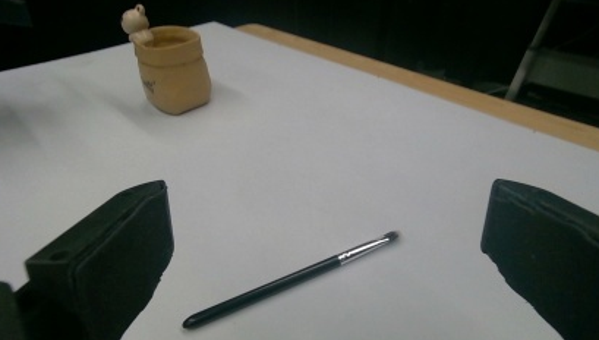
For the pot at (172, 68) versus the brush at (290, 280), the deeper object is the pot.
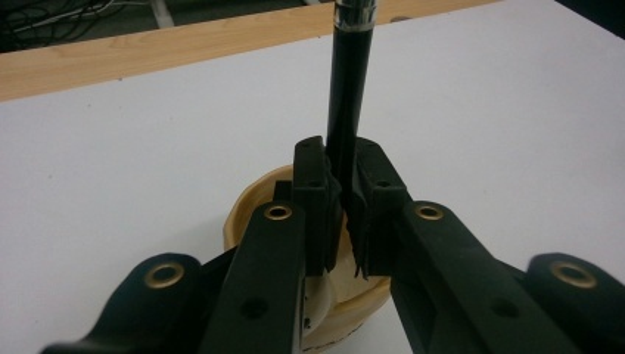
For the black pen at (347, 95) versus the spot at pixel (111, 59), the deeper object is the spot at pixel (111, 59).
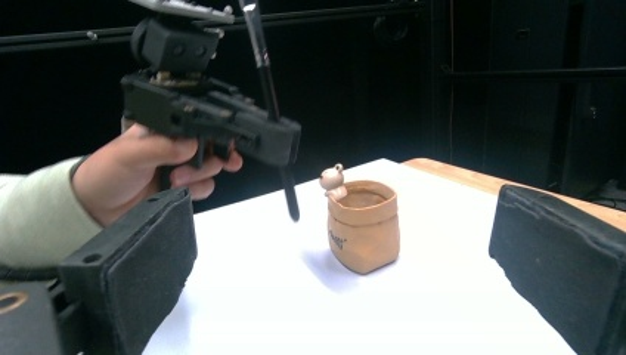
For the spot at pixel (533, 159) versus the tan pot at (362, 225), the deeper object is the spot at pixel (533, 159).
